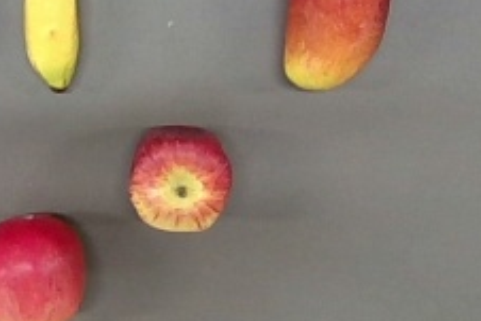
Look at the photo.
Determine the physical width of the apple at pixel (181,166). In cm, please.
6.3

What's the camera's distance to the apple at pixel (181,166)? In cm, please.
51.3

